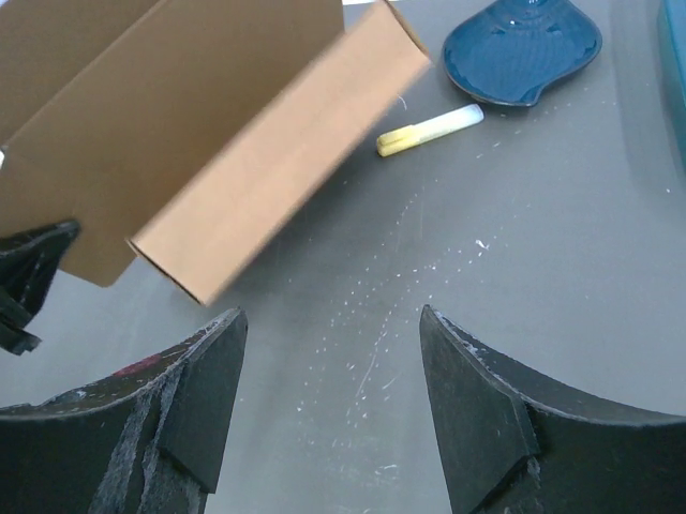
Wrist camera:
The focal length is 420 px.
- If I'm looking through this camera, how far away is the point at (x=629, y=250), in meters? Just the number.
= 0.355
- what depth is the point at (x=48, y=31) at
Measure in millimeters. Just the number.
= 247
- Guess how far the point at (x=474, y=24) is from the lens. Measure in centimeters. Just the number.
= 49.3
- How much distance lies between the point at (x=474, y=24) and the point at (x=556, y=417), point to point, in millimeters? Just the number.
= 543
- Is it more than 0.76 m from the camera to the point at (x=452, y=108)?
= No.
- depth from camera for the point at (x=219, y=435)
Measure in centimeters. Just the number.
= 11.6
